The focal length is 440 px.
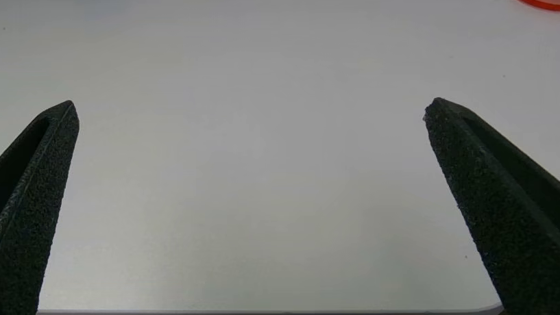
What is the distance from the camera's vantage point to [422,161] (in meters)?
0.293

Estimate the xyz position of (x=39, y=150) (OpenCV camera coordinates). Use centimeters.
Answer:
(-5.3, -0.1, 9.1)

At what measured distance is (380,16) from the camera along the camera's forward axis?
42.7 centimetres

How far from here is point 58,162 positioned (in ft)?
0.326

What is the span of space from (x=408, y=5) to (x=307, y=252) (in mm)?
309

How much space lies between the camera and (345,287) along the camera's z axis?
9.02 inches

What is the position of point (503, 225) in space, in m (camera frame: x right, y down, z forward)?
(0.043, 0.013, 0.094)

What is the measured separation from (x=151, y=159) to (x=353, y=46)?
0.205m

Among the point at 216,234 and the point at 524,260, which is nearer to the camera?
the point at 524,260

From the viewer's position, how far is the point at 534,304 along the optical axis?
0.085 metres

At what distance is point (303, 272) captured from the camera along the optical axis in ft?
0.766

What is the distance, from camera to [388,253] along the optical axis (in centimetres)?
24.4

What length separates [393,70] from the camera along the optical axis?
0.363m

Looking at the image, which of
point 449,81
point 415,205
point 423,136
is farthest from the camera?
point 449,81

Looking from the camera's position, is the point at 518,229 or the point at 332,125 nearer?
the point at 518,229

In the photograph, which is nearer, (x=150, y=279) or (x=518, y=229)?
(x=518, y=229)

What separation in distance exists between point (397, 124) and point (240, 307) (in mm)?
171

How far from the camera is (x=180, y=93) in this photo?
331mm

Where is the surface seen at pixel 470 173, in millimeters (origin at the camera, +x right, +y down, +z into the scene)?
(42, 3, 106)

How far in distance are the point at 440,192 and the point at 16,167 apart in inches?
9.46

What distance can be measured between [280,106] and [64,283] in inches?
7.26

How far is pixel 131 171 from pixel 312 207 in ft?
0.375

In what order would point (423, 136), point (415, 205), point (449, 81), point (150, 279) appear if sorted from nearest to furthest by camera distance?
point (150, 279), point (415, 205), point (423, 136), point (449, 81)
